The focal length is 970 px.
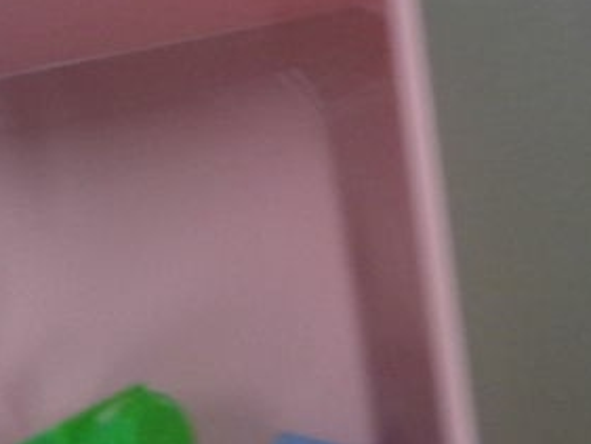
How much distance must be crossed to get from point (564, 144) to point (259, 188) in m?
0.09

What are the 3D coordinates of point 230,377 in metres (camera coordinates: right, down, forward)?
(-0.020, 0.048, 0.305)

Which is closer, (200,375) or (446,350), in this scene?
(446,350)

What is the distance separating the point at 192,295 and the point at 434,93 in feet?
0.32

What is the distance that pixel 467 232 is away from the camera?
293 millimetres

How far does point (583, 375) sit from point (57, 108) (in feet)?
0.60

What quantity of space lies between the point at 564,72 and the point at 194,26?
112 mm

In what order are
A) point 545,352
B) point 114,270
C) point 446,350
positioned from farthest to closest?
point 114,270
point 545,352
point 446,350

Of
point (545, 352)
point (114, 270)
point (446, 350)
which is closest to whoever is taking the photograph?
point (446, 350)

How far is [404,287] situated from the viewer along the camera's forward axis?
295mm

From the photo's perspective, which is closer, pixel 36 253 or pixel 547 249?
pixel 547 249

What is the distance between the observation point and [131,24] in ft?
0.94

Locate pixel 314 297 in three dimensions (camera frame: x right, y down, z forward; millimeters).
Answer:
(6, 23, 300)

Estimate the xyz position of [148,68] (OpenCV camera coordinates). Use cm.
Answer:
(-4.7, -5.0, 31.0)

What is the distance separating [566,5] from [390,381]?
4.90 inches

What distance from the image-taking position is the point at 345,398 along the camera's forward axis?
299 mm

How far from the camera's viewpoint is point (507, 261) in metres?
0.29

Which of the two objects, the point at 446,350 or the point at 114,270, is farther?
the point at 114,270

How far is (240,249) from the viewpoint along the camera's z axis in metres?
0.30

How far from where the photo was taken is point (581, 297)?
287 mm

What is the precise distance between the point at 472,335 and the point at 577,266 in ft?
0.12

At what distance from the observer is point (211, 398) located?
307 millimetres

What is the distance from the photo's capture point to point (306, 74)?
0.30 m
